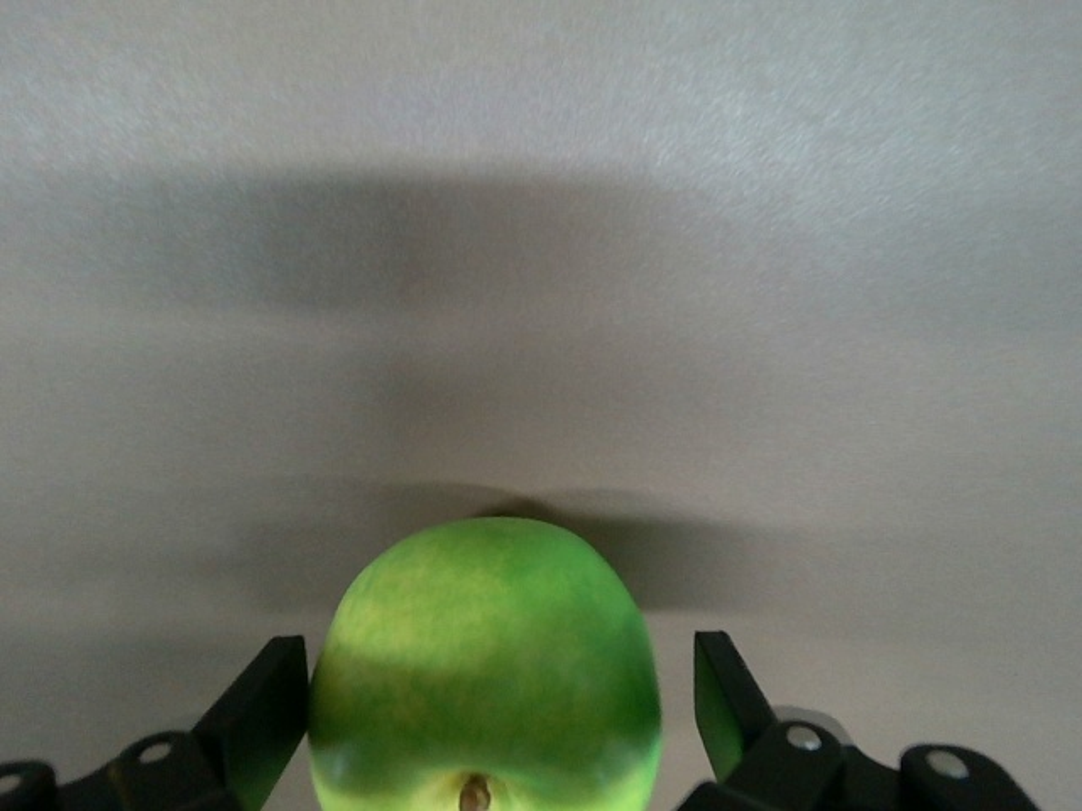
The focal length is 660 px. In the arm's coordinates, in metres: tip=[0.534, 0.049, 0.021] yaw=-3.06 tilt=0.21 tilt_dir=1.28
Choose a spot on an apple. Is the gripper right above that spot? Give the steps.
Apple: pixel (486, 685)
Going straight down, the gripper lands at: (501, 646)
Offset right in the picture ≈ 0.002 m
Offset up in the picture ≈ 0.020 m, after correcting for the viewing angle (in raw pixels, the point is below the landing spot)
Picture right, in the arm's axes = (cos(yaw), sin(yaw)) = (cos(-3.06), sin(-3.06)) = (-0.997, -0.082)
Picture up, in the arm's axes = (-sin(yaw), cos(yaw)) = (0.082, -0.997)
Move = offset right · picture right + offset up · picture up = 0.002 · (-0.997, -0.082) + 0.020 · (0.082, -0.997) = (0.000, -0.020) m
Goal = tip + move = (0.534, 0.049) + (0.000, -0.020) = (0.534, 0.029) m
Length of the move = √(0.000² + (-0.020)²) = 0.02000 m
Lined up (within 0.02 m)? 0.02000 ≥ 0.02, so no
